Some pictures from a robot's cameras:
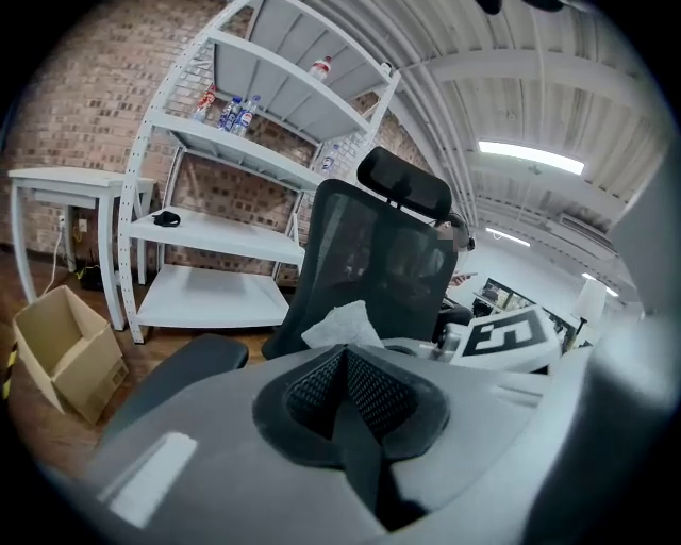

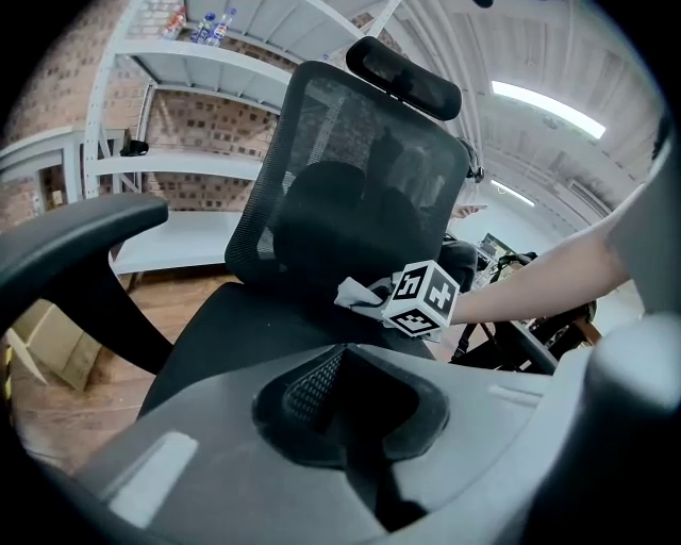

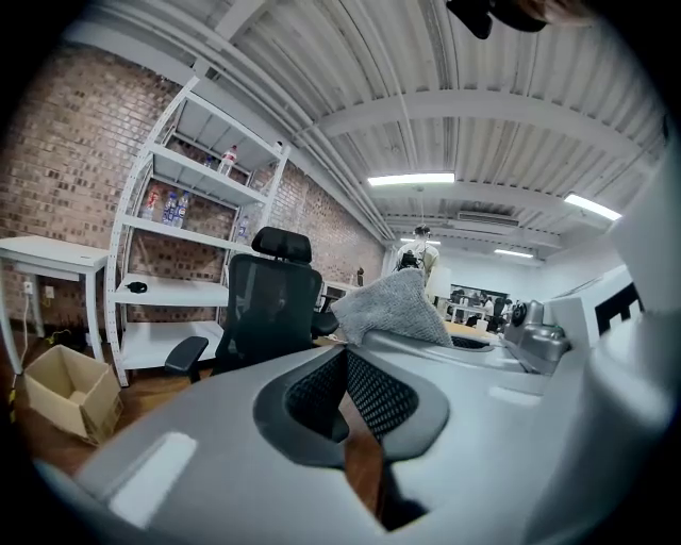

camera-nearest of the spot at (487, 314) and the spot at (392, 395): The spot at (392, 395).
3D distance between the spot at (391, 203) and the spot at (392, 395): 451.8 centimeters.
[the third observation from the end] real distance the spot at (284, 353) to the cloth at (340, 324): 29.4 centimeters.
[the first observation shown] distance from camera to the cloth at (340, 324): 15.9 centimeters.
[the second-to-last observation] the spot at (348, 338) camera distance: 30.1 centimeters.
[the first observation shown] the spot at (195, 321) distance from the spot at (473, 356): 100.8 centimeters.
